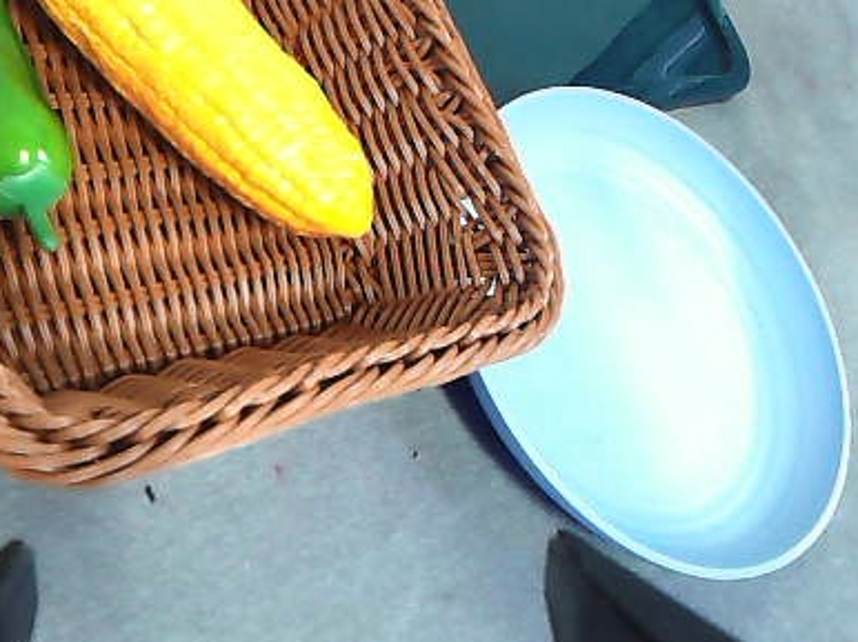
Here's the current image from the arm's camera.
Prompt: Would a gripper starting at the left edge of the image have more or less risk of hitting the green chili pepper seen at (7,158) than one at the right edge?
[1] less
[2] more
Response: [2]

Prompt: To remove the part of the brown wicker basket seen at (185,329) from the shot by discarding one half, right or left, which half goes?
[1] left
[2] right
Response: [1]

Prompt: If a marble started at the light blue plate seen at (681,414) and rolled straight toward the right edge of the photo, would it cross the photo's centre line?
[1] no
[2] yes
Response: [1]

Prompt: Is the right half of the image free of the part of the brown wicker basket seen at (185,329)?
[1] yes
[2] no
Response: [1]

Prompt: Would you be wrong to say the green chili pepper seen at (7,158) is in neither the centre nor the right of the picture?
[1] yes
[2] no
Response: [2]

